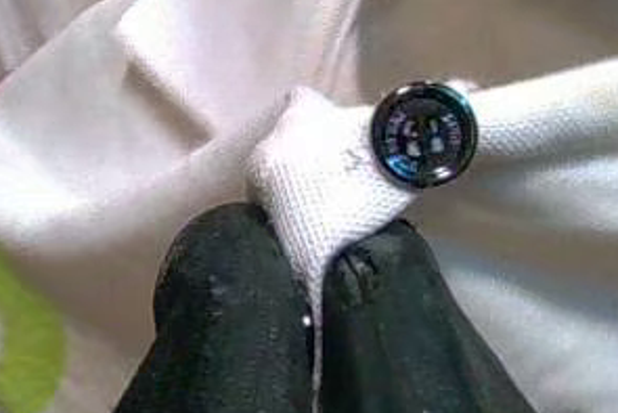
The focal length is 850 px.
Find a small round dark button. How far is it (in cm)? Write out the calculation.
Location: (424, 133)
Endpoints: (408, 86), (441, 186)
Span in the image = sqrt((441 - 408)^2 + (186 - 86)^2) = 105 px
Actual span: about 1.0 cm
Depth = focal length * actual span / span in the image = 850 * 1.0 / 105 = 8.1 cm
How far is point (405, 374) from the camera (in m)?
0.066
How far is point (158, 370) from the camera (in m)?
0.069
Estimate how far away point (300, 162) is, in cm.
8.4
